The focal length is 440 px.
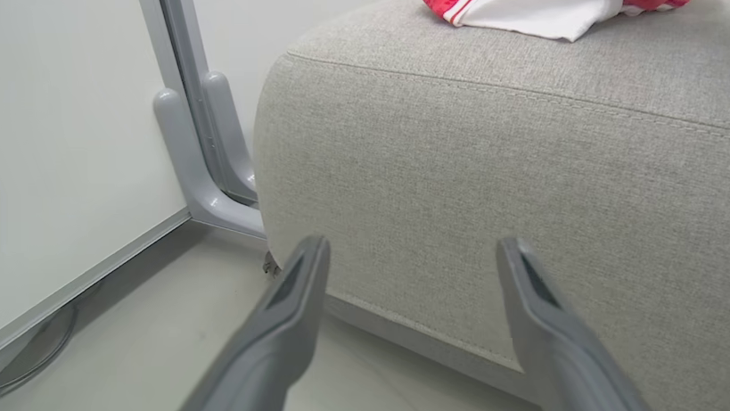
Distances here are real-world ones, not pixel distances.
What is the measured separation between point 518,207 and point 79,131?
476 mm

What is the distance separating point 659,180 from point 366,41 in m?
0.233

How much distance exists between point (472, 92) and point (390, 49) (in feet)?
0.265

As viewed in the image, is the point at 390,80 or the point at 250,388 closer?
the point at 250,388

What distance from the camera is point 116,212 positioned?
1.867ft

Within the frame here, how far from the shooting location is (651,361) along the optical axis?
0.262 metres

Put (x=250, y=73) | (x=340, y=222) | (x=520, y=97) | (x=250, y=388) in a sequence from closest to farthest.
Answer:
(x=250, y=388) < (x=520, y=97) < (x=340, y=222) < (x=250, y=73)

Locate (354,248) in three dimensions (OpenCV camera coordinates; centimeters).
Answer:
(-0.8, 3.7, 37.9)

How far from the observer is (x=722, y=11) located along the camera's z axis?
295mm

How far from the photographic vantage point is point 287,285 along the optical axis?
0.296 ft

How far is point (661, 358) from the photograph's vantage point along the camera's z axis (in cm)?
25.7

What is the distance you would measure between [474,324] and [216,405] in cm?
30.4

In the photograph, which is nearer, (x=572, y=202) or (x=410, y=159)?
(x=572, y=202)

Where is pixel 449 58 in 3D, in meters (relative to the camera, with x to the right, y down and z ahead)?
(0.059, -0.103, 0.302)

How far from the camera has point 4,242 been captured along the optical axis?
1.550 ft

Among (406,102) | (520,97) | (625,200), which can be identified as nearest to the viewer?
(625,200)

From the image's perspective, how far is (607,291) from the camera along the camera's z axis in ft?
0.852

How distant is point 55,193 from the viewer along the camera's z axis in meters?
0.504

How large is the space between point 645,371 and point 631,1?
0.859 feet

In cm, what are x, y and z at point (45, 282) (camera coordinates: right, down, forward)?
(-34.7, 8.4, 51.6)

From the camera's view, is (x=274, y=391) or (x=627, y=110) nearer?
(x=274, y=391)

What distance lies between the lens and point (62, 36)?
472 millimetres

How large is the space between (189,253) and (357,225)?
42.5cm
